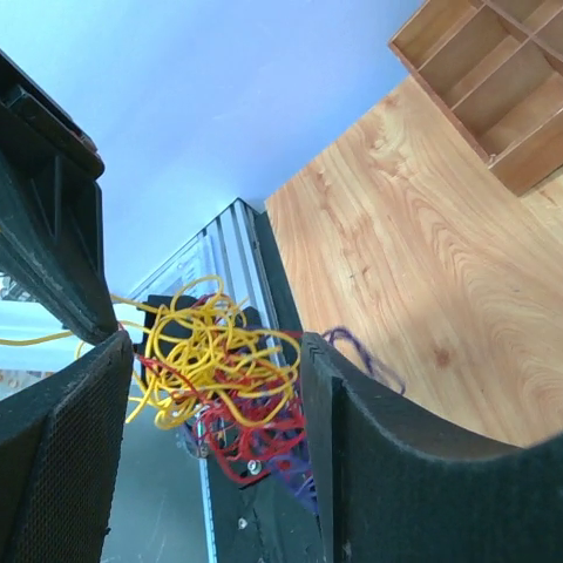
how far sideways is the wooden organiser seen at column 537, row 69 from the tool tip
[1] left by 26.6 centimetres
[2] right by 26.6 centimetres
[2]
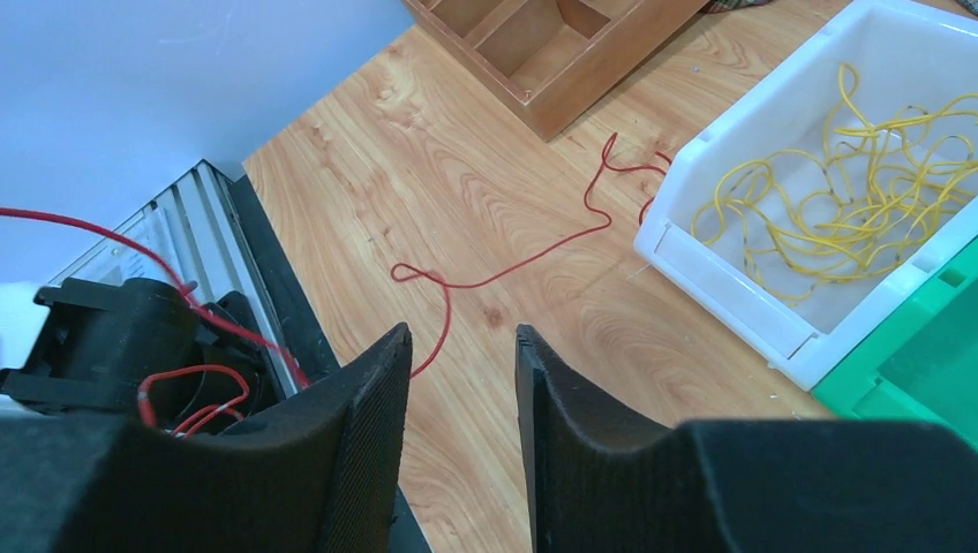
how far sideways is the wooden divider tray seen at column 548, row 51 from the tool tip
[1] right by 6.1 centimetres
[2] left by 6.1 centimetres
[1]
